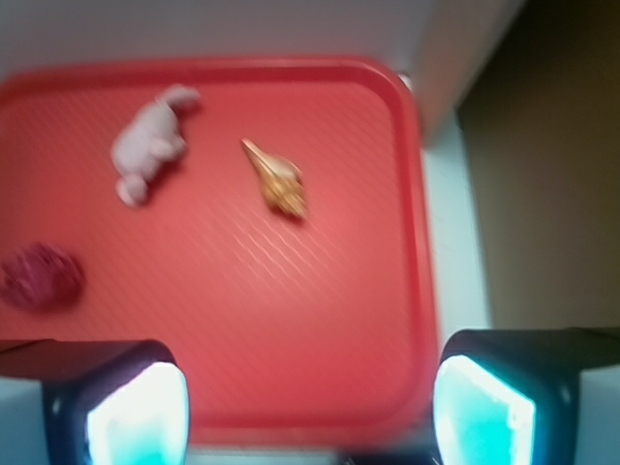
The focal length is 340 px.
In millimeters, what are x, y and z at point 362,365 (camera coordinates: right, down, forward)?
(40, 102, 259)

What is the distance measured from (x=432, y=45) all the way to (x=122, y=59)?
0.275 metres

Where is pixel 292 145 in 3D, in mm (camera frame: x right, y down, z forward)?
(-15, -76, 297)

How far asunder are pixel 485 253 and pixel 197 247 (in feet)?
0.772

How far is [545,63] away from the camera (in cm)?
20.2

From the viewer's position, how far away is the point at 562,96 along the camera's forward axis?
0.625 ft

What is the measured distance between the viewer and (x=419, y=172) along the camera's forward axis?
28.8 centimetres

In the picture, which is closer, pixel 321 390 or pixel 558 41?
pixel 558 41

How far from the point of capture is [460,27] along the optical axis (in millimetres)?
223

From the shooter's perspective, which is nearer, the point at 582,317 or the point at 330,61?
the point at 582,317

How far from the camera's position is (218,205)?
11.17 inches

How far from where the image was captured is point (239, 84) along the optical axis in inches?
12.22

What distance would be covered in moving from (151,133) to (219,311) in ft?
0.494

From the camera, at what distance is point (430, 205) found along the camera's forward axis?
0.292m

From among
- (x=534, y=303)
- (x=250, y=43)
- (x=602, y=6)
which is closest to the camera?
(x=602, y=6)

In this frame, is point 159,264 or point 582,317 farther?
point 159,264

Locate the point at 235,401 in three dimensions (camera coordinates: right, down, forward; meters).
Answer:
(-0.056, 0.128, 0.250)

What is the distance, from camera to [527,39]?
21.4cm

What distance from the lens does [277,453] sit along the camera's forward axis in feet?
0.792

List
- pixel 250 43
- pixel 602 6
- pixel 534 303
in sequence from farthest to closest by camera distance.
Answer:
1. pixel 250 43
2. pixel 534 303
3. pixel 602 6

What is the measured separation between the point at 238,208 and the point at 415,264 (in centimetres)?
15.2

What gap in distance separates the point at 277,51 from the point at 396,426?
329 mm

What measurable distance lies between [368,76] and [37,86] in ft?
1.039
